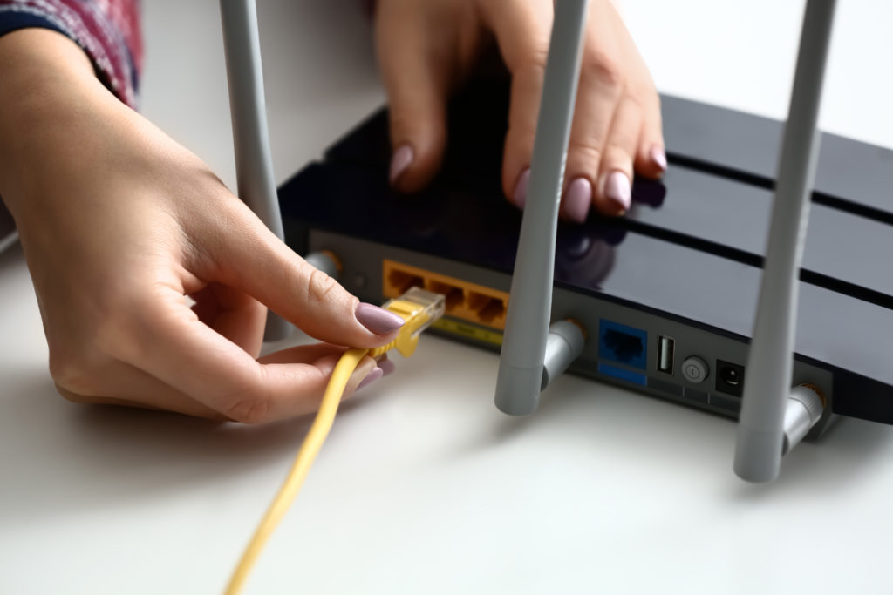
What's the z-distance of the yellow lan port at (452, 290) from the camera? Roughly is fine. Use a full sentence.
From the look of it, the yellow lan port at (452, 290) is 0.58 metres from the camera.
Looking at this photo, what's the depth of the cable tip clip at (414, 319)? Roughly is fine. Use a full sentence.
Seen from the camera, the cable tip clip at (414, 319) lies at a depth of 0.54 metres.
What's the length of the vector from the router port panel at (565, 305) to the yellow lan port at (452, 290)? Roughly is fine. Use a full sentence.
The vector from the router port panel at (565, 305) to the yellow lan port at (452, 290) has a length of 0.05 metres.
